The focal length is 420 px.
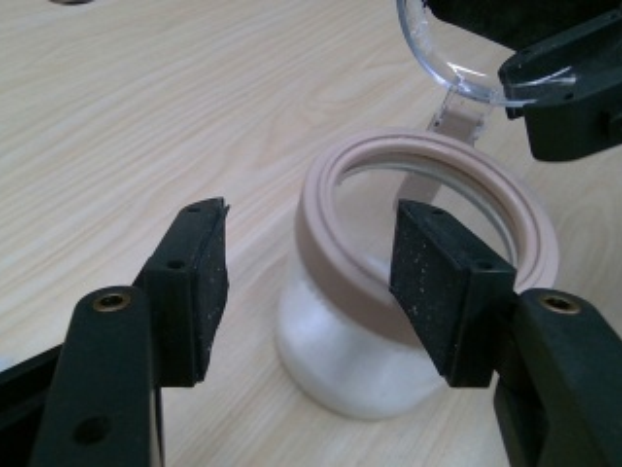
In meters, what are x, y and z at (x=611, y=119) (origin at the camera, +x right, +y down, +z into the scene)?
(0.086, -0.033, 0.127)

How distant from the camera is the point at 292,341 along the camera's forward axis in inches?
6.80

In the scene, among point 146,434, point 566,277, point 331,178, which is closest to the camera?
point 146,434

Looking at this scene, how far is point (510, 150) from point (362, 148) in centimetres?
21.3

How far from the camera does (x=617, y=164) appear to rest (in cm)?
32.8

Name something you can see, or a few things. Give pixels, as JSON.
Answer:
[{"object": "small jar", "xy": [348, 355]}]

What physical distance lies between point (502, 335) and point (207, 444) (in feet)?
0.434

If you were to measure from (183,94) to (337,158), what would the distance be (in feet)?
0.674

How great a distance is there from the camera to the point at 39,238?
20.9 centimetres

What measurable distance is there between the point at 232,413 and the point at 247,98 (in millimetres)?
222

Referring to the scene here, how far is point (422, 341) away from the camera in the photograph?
0.308ft

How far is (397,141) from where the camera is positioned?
15.5cm

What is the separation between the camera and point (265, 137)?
0.286m

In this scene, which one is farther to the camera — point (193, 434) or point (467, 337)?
point (193, 434)

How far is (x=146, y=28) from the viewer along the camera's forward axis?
35.0cm

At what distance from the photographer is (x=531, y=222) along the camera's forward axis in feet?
0.456

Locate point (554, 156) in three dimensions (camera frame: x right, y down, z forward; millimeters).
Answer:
(76, -24, 136)

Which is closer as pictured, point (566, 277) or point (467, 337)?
point (467, 337)
